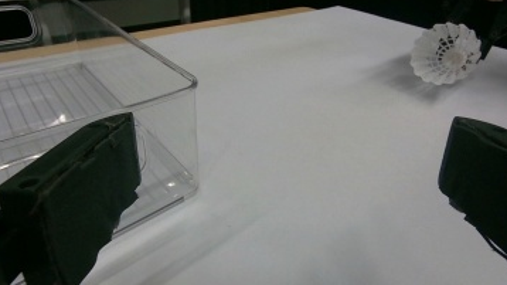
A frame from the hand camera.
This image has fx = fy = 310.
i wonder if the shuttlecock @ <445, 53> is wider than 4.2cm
yes
